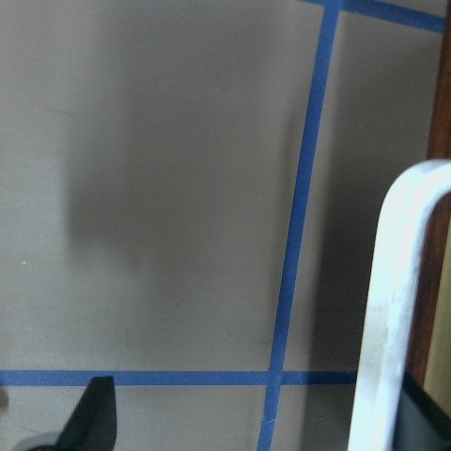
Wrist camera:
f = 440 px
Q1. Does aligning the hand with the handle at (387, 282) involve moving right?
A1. Yes.

